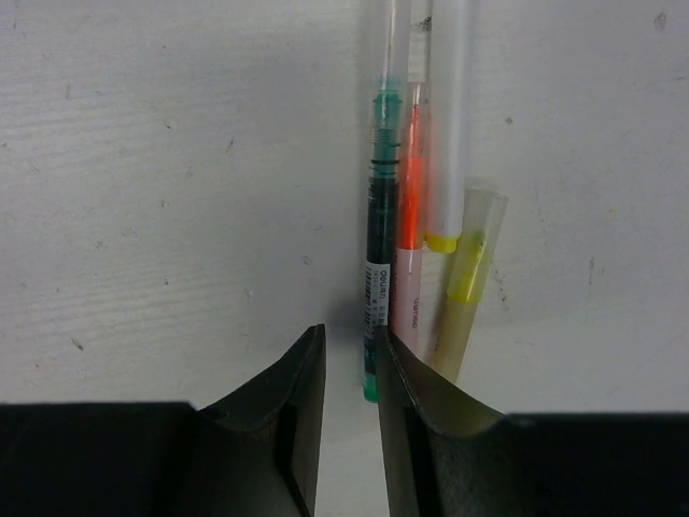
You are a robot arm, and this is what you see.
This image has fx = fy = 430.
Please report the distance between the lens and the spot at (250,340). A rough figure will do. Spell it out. Sixteen centimetres.
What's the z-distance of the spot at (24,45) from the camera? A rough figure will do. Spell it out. Twelve centimetres.
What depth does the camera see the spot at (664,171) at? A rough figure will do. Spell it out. Fifteen centimetres.
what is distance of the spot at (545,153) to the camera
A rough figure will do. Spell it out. Fourteen centimetres.
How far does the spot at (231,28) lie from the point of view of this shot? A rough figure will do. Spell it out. Twelve centimetres.
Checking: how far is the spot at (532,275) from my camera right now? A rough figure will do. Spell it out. Sixteen centimetres.
